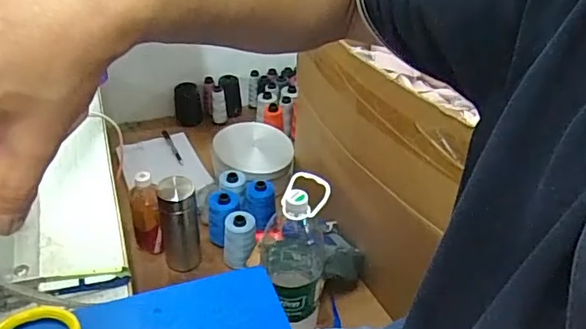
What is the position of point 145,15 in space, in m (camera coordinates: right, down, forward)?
(-0.076, -0.077, 0.267)

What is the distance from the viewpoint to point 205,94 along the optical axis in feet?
4.647

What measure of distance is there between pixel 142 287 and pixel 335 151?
490 millimetres

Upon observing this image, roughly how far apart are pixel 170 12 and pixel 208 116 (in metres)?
1.208

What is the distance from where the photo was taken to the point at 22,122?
0.826 ft

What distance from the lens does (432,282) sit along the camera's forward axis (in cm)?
34.8

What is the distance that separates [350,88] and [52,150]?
59.6cm

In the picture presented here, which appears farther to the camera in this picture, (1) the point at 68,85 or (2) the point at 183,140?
(2) the point at 183,140

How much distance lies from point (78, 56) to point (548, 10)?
23.3 cm

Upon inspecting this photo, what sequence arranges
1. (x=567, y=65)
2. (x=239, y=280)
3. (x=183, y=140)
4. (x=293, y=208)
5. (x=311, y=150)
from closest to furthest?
(x=567, y=65) < (x=239, y=280) < (x=293, y=208) < (x=311, y=150) < (x=183, y=140)

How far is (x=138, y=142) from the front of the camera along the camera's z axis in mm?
1422

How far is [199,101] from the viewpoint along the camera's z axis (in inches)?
56.35

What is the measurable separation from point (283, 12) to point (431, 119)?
1.349 ft

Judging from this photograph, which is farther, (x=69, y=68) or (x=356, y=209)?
(x=356, y=209)

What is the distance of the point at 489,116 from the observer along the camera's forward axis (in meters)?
0.329

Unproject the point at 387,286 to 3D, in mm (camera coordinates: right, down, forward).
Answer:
(176, 229, 966)

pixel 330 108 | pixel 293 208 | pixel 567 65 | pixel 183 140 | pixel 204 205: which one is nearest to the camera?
pixel 567 65

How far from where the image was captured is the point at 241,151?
3.971 ft

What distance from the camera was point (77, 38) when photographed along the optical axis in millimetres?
248

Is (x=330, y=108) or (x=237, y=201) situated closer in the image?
(x=330, y=108)

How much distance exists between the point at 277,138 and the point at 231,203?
0.912 feet

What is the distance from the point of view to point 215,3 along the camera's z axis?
29.7cm

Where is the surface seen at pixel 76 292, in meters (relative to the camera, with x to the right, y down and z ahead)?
(-0.213, 0.126, 0.506)
